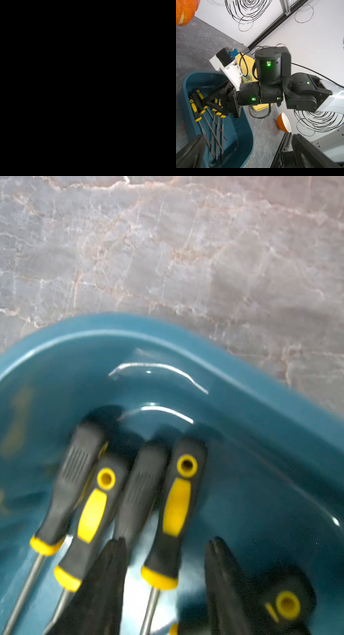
<question>how far to the storage box near (184, 93) from the fingertips</question>
<answer>16.9 centimeters.</answer>
